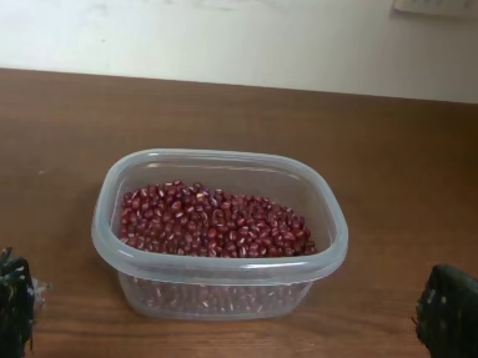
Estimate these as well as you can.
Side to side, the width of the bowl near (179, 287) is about 6.1 inches.
